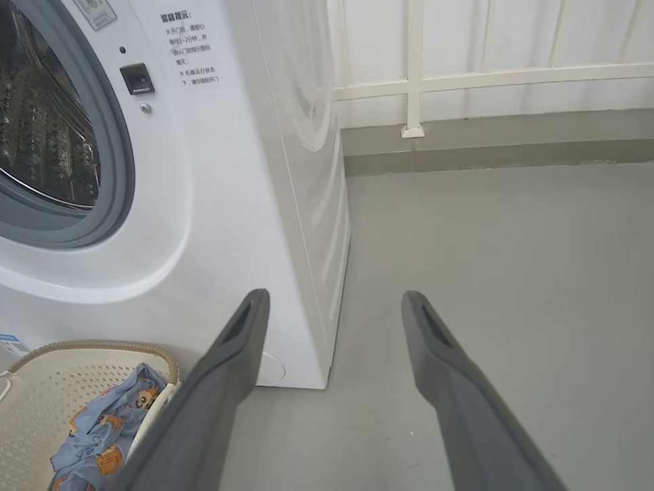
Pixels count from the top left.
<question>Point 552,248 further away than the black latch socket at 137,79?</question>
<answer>Yes</answer>
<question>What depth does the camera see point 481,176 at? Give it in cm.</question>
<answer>Approximately 95.6 centimetres.</answer>
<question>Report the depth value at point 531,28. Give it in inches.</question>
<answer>I'd say 34.0 inches.</answer>
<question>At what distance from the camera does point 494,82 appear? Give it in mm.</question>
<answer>That's 917 millimetres.</answer>
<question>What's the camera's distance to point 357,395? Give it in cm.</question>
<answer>Its depth is about 49.5 centimetres.</answer>
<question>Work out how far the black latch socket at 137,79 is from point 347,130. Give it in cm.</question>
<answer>I get 91.9 centimetres.</answer>
